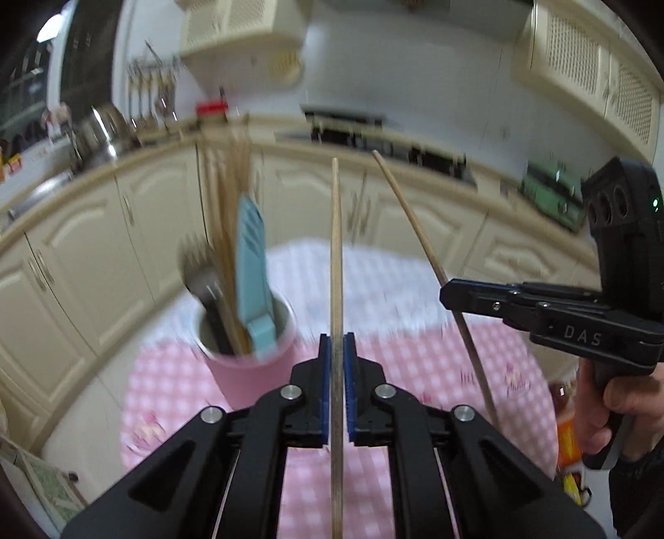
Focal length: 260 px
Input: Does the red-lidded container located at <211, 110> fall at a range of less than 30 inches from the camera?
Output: no
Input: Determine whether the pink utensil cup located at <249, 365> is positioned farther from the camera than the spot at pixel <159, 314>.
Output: no
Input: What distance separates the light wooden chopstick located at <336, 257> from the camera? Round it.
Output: about 6 inches
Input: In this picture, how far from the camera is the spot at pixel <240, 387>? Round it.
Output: about 7 inches
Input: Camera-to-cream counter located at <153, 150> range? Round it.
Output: about 29 inches
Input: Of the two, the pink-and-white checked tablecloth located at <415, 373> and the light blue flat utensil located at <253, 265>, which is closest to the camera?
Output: the light blue flat utensil
